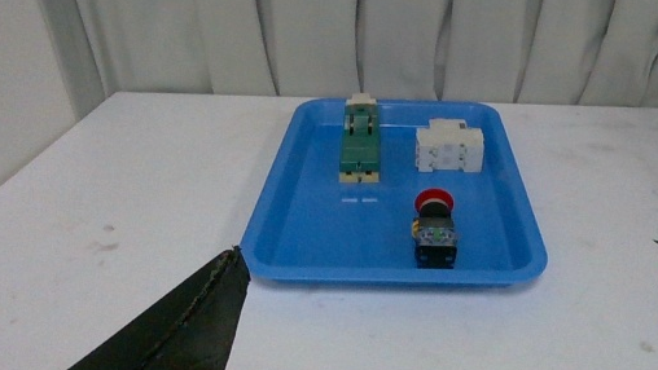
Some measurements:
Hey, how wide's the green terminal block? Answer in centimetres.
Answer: 4.2 centimetres
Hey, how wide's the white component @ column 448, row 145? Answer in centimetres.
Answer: 7.6 centimetres
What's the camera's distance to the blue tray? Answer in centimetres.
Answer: 50.3 centimetres
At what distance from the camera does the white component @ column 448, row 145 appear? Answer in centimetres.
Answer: 58.2 centimetres
